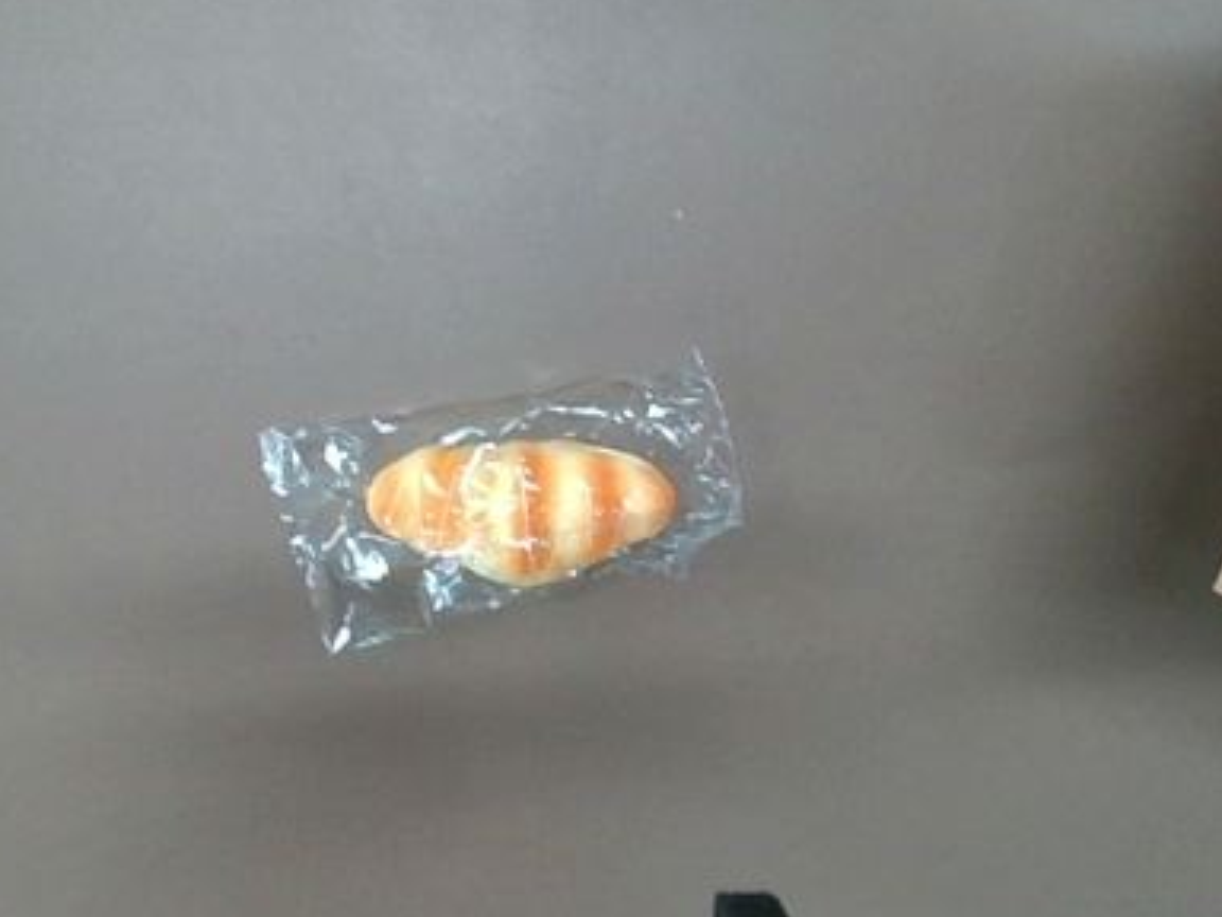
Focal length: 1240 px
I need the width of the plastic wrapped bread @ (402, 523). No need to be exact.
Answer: about 3 inches
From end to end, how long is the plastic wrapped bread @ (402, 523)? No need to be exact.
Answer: about 8 inches
